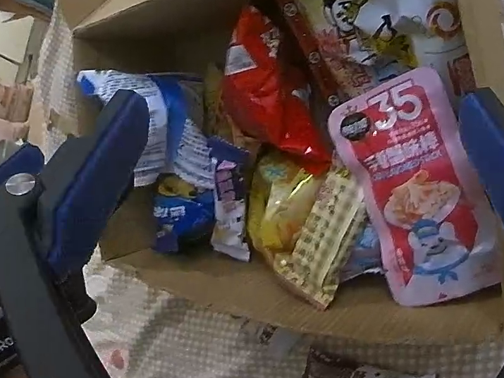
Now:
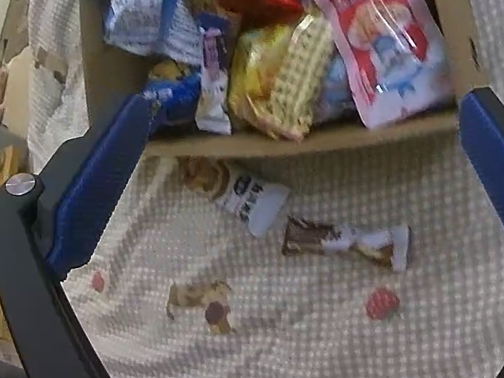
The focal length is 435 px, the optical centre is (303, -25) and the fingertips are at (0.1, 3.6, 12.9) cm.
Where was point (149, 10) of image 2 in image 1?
[151, 136]
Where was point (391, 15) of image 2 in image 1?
[437, 195]
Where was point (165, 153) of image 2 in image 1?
[179, 281]
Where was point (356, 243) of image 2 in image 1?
out of view
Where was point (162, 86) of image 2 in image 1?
[174, 203]
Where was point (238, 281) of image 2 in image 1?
out of view
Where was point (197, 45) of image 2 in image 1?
[209, 171]
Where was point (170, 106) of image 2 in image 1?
[182, 228]
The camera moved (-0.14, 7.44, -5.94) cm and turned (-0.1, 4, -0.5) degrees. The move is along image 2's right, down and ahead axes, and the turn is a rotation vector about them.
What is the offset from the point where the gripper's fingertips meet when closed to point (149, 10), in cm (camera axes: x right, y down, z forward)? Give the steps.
In image 1: (151, 136)
Lens distortion: too large to triangulate
Depth ≈ 29.9 cm
Right of the camera ≈ -11.0 cm
Down from the camera ≈ 2.5 cm
Offset = (right, down, depth) − fingertips = (-11.0, 2.5, 29.9) − (0.1, 3.6, 12.9) = (-11.1, -1.1, 17.0) cm
Between the fingers? no
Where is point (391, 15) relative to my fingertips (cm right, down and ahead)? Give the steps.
In image 1: (437, 195)
Lens distortion: too large to triangulate
Depth ≈ 22.9 cm
Right of the camera = (x − centre x) × depth ÷ focal length = (391 − 303) × 22.9 ÷ 435 = 4.6 cm
Down from the camera = (y − centre y) × depth ÷ focal length = (15 − (-25)) × 22.9 ÷ 435 = 2.1 cm
Offset = (right, down, depth) − fingertips = (4.6, 2.1, 22.9) − (0.1, 3.6, 12.9) = (4.5, -1.5, 10.0) cm
Between the fingers? no
